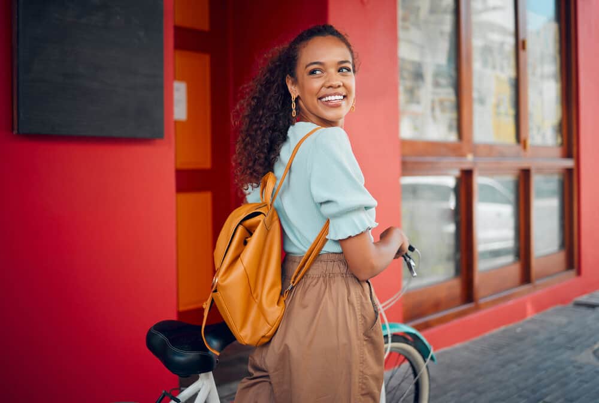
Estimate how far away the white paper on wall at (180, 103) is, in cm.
422.7
